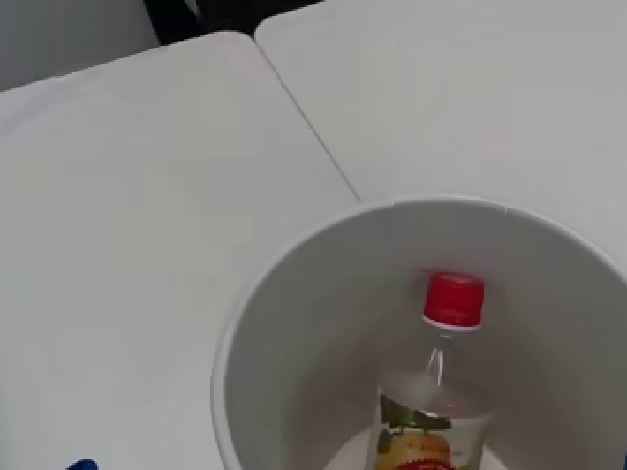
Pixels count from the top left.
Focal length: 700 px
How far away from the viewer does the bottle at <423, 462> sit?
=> Estimated at 37.5 centimetres.
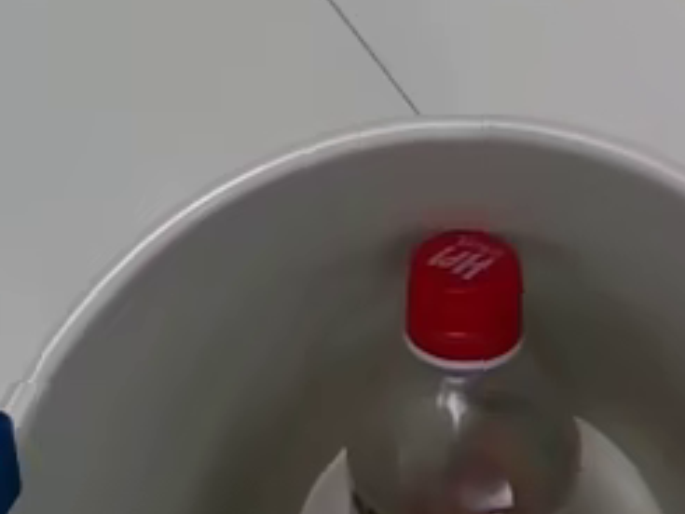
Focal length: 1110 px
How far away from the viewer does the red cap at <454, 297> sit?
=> Estimated at 28.7 centimetres.
